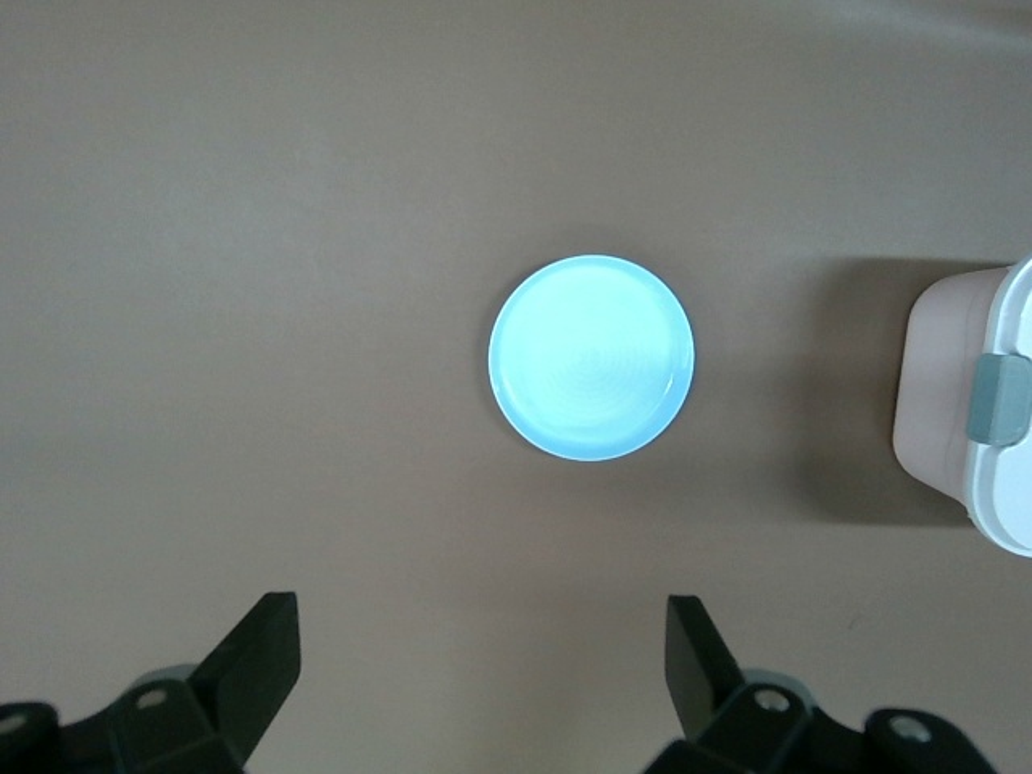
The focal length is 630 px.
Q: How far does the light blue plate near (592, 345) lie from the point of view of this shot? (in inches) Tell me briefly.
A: Relative to the camera, the light blue plate near (592, 345) sits at a depth of 22.6in.
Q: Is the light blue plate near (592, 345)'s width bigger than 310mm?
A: Nope
